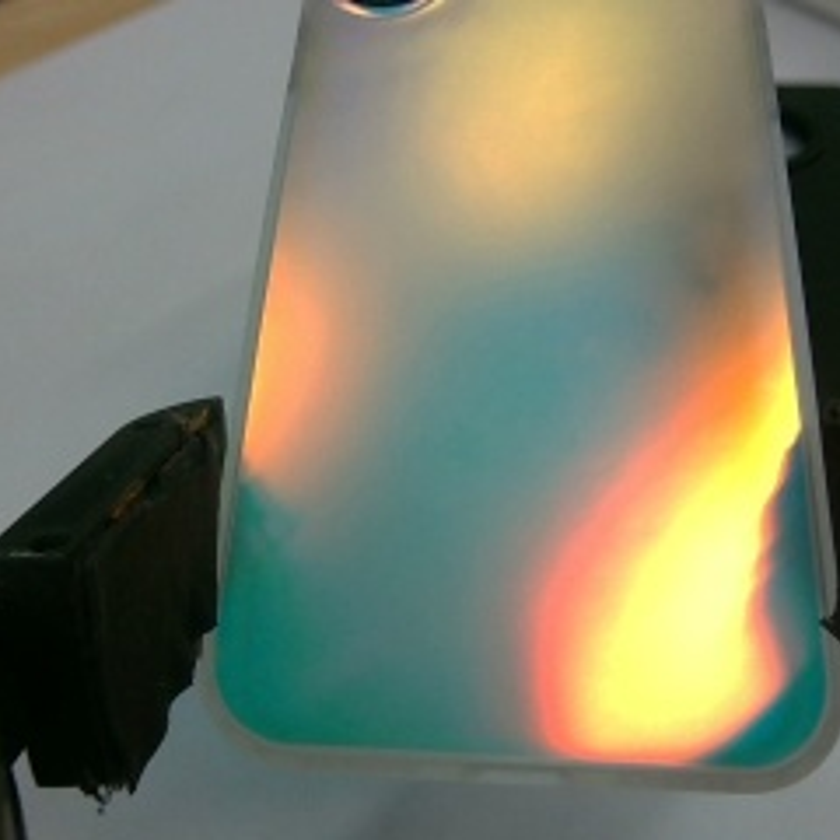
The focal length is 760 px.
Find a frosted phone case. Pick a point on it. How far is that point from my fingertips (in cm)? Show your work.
Where the fingertips would meet: at (513, 471), depth ≈ 11.4 cm
Frosted phone case: at (523, 586), depth ≈ 8.7 cm
Ahead = object depth − fingertip depth = 8.7 − 11.4 = -2.7 cm
Right of the fingertips ≈ -0.1 cm
Down from the fingertips ≈ 1.1 cm
Straight-line distance = √(ahead² + right² + down²) = √((-2.7)² + (-0.1)² + 1.1²) = 2.9 cm
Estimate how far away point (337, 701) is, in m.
0.086
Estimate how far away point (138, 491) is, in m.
0.075
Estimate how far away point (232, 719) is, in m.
0.086
